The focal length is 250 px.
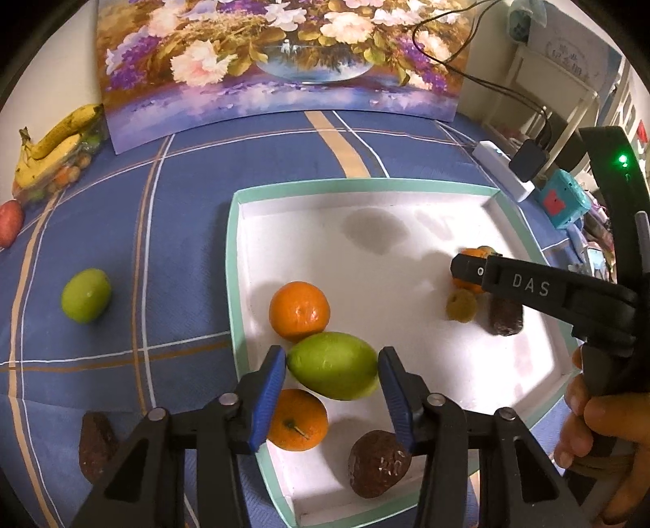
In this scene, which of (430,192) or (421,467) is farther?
(430,192)

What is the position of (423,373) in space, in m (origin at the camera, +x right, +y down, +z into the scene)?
(0.065, 0.060, 0.154)

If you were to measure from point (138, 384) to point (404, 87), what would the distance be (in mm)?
494

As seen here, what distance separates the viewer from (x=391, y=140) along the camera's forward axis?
27.9 cm

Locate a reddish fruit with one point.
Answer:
(10, 221)

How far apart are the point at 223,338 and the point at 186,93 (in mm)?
315

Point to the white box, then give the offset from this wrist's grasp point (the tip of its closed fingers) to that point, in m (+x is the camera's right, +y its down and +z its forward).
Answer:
(240, 260), offset (-0.060, -0.052, 0.032)

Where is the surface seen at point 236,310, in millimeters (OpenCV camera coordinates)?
(-52, 14, 134)

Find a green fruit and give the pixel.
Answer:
[333,366]

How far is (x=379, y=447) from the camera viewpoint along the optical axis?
0.359 ft

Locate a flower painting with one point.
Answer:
(284, 61)

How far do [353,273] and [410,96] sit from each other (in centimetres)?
35.3

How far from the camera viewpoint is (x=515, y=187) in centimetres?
28.1

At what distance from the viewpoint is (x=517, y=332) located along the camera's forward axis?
0.156m

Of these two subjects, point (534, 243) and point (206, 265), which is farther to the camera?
point (534, 243)

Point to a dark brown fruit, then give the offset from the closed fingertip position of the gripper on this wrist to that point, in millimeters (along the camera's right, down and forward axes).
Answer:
(378, 463), offset (26, 58, -26)

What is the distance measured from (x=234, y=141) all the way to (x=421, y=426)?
0.309m

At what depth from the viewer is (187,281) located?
16.3cm

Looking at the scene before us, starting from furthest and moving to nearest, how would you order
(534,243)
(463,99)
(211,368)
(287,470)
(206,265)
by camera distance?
(463,99) > (534,243) > (206,265) > (211,368) > (287,470)

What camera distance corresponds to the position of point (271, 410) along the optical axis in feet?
0.289

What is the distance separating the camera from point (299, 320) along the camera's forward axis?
5.22 inches

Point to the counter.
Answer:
(183, 244)

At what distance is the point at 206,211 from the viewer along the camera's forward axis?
19.0 cm
